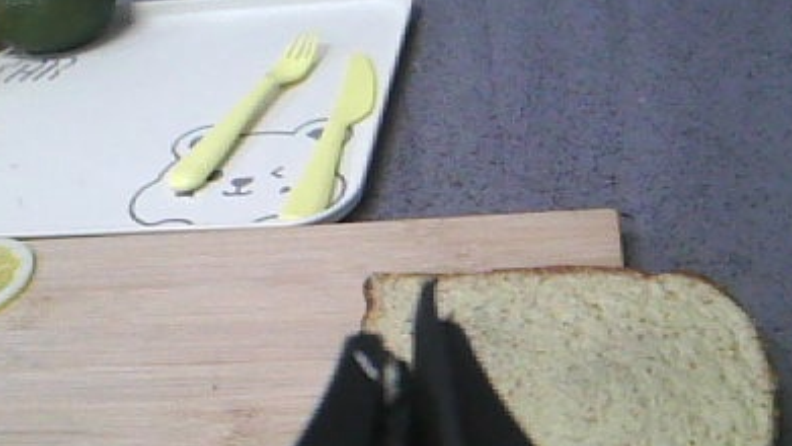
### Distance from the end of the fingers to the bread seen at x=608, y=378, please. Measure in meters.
Looks like 0.243 meters.

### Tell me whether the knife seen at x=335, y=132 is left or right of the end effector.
Left, I think.

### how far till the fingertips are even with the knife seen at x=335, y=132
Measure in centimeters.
Roughly 41.3 centimeters ahead of the tips.

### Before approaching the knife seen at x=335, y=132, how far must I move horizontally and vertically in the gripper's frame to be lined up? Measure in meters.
Go 0.035 meters left and 0.120 meters down.

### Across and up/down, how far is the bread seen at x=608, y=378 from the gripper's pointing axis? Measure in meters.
The gripper should go 0.071 meters right and 0.128 meters down.

